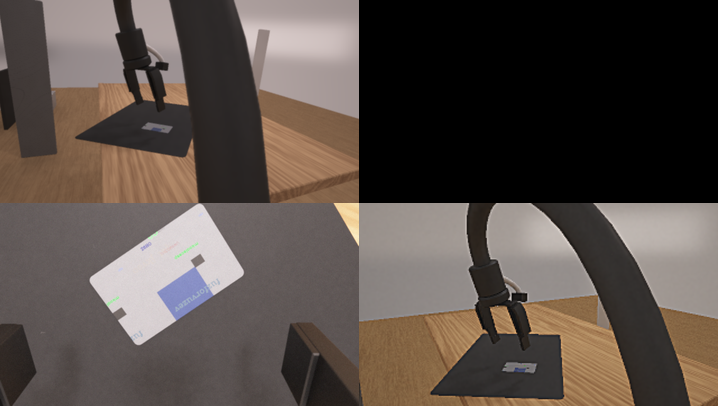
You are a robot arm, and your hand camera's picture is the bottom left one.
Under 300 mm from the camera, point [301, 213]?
yep
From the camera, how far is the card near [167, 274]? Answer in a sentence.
The card near [167, 274] lies at roughly 174 mm from the camera.
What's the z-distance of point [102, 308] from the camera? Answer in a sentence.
Along the camera's viewing axis, point [102, 308] is 175 mm out.
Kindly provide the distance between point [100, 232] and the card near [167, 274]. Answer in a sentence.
The 3D distance between point [100, 232] and the card near [167, 274] comes to 49 mm.
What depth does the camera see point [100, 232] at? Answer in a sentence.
The z-distance from the camera to point [100, 232] is 168 mm.
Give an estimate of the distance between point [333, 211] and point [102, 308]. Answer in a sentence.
The 3D distance between point [333, 211] and point [102, 308] comes to 163 mm.
